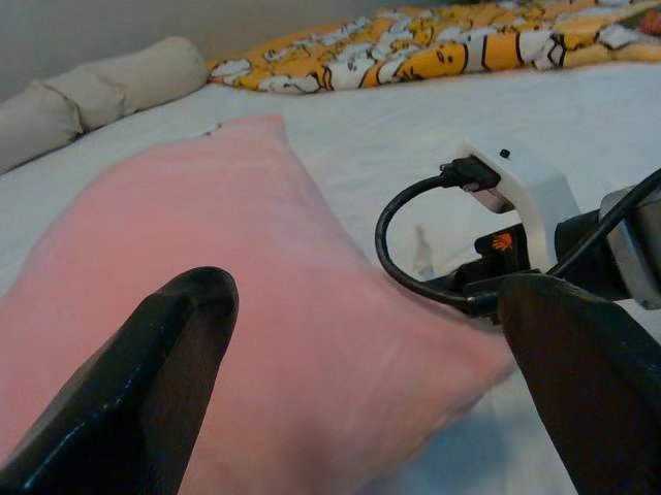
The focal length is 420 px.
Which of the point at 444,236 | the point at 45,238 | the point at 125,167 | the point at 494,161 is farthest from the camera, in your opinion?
the point at 444,236

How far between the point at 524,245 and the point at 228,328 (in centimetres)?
17.2

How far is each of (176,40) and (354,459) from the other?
3.800 feet

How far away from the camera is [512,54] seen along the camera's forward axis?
0.687 metres

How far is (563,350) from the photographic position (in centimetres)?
7.7

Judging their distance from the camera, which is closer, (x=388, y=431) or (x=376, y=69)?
(x=388, y=431)

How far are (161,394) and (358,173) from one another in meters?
0.477

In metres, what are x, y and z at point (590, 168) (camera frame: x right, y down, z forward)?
(0.258, -0.081, 0.425)

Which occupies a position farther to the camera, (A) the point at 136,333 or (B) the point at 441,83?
(B) the point at 441,83

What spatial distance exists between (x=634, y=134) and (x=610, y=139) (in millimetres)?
25

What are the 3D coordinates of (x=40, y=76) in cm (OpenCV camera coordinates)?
(-70.2, -41.3, 101.1)

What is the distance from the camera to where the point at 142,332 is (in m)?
0.068

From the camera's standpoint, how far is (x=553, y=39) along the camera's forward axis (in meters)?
0.661

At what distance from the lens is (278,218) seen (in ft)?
0.771

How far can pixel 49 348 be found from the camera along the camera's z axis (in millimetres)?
187

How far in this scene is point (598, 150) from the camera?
45.0cm

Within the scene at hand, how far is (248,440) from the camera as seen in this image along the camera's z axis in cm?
16.3

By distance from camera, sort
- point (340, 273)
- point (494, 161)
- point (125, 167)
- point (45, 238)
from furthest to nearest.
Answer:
point (125, 167)
point (45, 238)
point (494, 161)
point (340, 273)

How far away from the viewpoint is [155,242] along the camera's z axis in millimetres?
217

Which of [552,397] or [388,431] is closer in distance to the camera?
[552,397]

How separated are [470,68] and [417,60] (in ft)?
0.307

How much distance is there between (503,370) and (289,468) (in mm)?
96

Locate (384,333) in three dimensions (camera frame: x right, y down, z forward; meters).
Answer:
(0.021, 0.036, 0.177)
